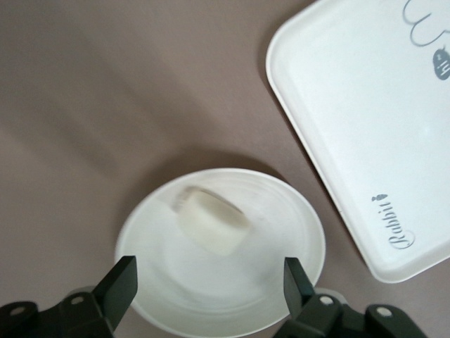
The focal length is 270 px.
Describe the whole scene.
A round white plate holding a pale, rounded block-like object sits on a plain brownish surface. To its upper right is a white rectangular tray with rounded corners and grey printed writing and drawings. Two black gripper fingers reach in from the bottom edge of the photo.

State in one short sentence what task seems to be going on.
The gripper seems to be picking up or placing the pale object on the round plate.

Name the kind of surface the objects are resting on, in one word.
Table

Which way must you shift to be aligned with the plate at (281, 240): left or right?
right

